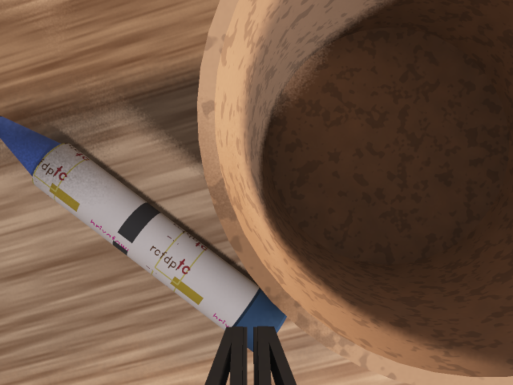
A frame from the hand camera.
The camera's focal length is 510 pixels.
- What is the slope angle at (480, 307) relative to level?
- 89°
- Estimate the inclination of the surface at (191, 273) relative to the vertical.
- 81°
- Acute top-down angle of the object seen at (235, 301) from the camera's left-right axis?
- 36°
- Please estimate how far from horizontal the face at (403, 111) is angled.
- 0°
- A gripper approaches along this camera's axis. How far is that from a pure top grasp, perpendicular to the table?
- 6°
